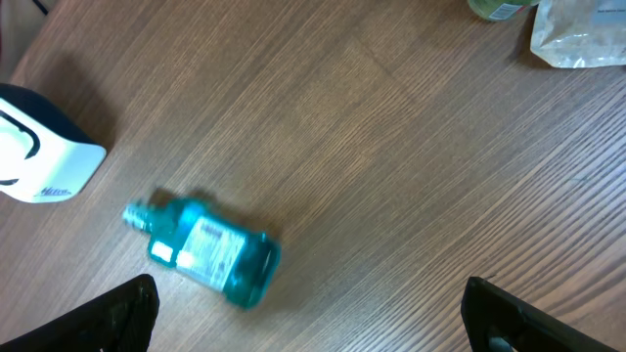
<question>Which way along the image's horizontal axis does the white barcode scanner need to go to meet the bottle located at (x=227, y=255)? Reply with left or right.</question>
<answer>right</answer>
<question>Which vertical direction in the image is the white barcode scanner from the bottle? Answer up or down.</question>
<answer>up</answer>
